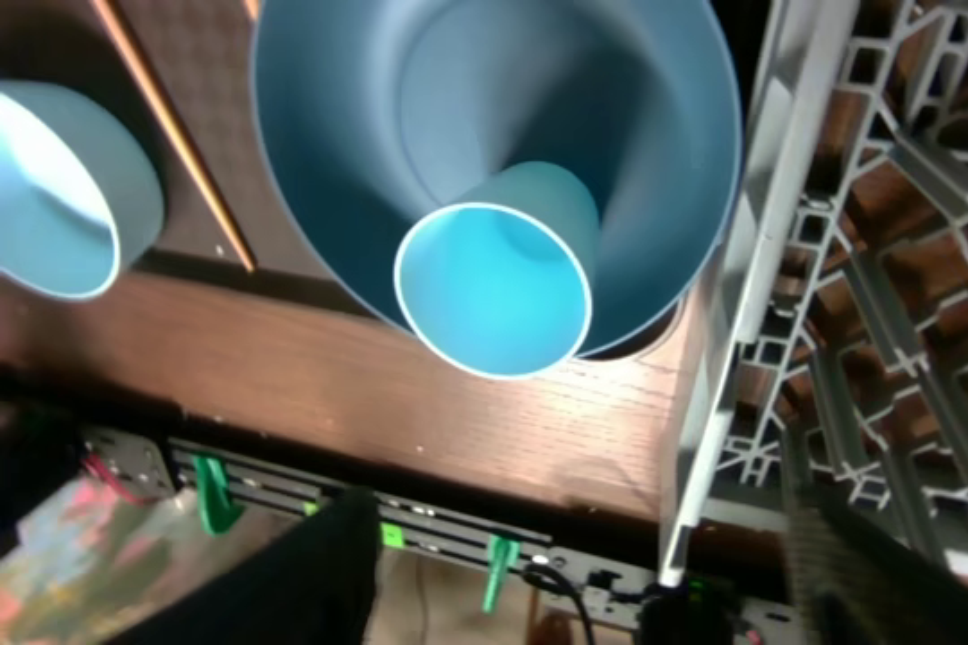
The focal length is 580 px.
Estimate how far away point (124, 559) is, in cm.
124.3
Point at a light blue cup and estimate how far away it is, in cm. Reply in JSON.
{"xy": [77, 140], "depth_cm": 28.1}
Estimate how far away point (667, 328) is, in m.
0.296
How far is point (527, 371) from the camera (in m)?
0.232
